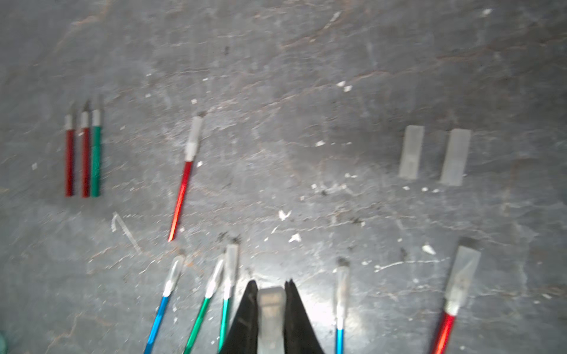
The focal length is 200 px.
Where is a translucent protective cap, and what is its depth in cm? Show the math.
Location: (178, 261)
Edges: (166, 296), (180, 255)
Apparent span = √((180 - 166)² + (296 - 255)²) = 43 px
True span ≈ 5.0 cm
Depth = focal length · true span / apparent span = 200 · 5.0 / 43 = 23.3 cm
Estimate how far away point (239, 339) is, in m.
0.062
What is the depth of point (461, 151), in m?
0.151
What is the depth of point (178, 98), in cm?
24.0
